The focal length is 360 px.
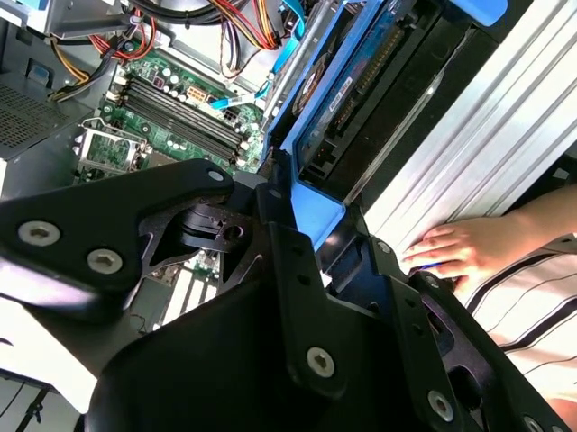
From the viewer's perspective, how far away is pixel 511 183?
1.520 ft

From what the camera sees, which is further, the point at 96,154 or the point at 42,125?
the point at 96,154

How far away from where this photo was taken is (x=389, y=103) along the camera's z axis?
0.131 metres

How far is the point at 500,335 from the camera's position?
60.1 centimetres

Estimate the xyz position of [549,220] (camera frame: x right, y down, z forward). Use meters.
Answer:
(0.351, 0.009, 0.473)

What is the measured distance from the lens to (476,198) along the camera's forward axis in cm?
47.4

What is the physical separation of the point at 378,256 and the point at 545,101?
425mm

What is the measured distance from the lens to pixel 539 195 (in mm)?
510

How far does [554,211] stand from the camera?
47.7cm

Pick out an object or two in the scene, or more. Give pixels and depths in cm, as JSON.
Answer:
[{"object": "sleeve", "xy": [541, 292], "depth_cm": 53.7}]

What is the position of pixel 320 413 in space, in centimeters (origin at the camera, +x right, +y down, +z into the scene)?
(0.6, 3.4, 6.1)

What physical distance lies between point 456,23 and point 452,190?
0.385 metres

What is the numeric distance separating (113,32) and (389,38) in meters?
0.300

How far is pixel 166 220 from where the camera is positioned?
0.092 m

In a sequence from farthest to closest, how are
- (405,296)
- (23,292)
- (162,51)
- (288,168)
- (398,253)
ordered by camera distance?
(398,253)
(162,51)
(288,168)
(405,296)
(23,292)

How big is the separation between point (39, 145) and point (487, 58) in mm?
358

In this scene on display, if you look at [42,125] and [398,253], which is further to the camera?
[398,253]

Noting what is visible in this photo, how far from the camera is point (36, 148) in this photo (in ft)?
1.010
